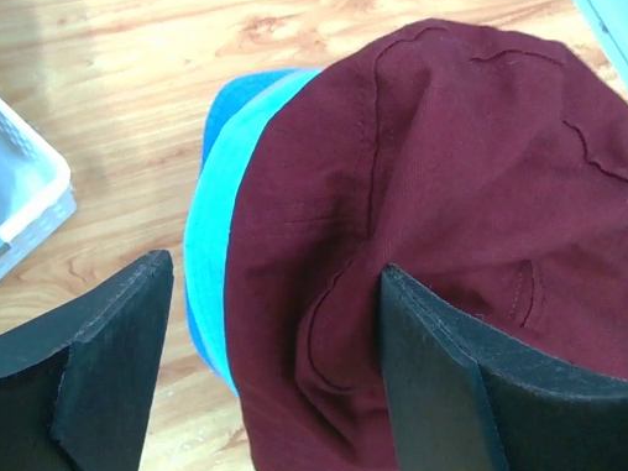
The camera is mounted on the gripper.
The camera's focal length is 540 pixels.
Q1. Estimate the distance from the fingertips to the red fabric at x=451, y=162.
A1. approx. 5.7 centimeters

